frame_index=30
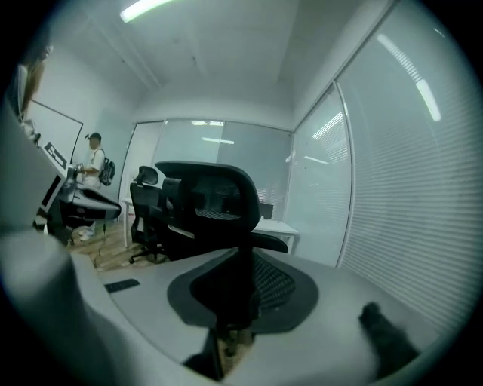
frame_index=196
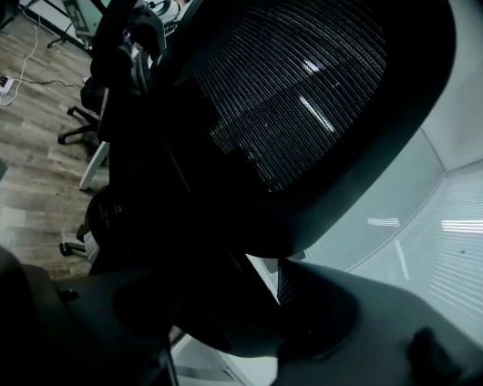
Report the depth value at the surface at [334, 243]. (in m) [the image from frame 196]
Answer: about 0.71 m
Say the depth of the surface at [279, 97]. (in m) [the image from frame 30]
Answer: about 1.95 m
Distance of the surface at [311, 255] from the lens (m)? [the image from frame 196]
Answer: about 0.74 m
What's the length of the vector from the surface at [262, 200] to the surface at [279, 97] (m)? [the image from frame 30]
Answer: about 2.21 m
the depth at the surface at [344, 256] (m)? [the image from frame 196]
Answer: about 0.68 m
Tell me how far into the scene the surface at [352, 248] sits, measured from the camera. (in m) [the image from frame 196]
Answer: about 0.67 m
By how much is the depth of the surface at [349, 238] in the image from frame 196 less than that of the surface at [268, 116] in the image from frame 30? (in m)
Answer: 1.23 m
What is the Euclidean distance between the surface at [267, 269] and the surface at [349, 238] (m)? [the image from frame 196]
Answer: about 0.52 m
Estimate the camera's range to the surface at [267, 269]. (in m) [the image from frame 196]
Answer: about 0.71 m
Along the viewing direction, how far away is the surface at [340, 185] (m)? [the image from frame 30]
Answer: about 0.77 m
